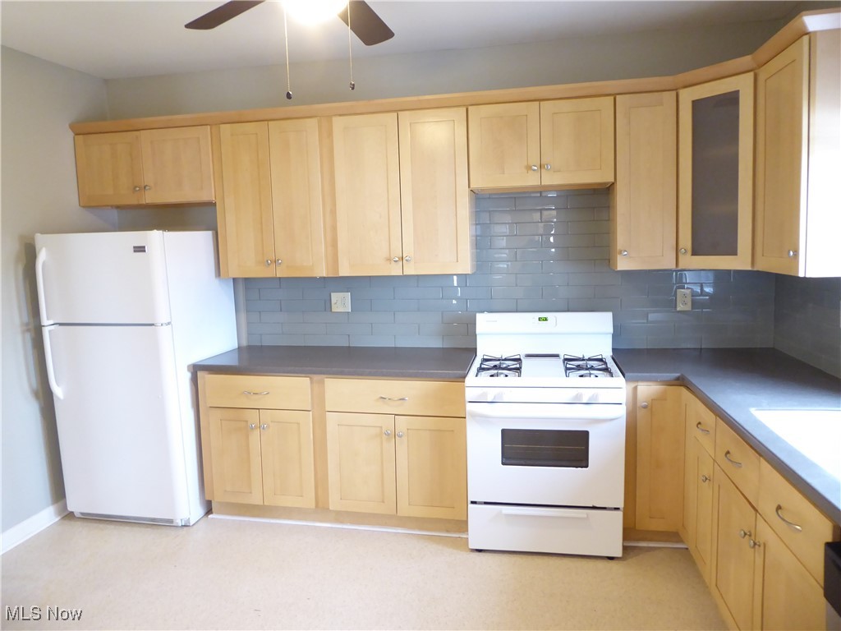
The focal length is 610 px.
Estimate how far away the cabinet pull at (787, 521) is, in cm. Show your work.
Opposite edges: (775, 507), (800, 532)
Real size ~ 9.8 cm
Size in pixels = sqrt((800 - 775)**2 + (532 - 507)**2) = 35 px
Depth = focal length * real size / size in pixels = 610 * 9.8 / 35 = 170.8 cm
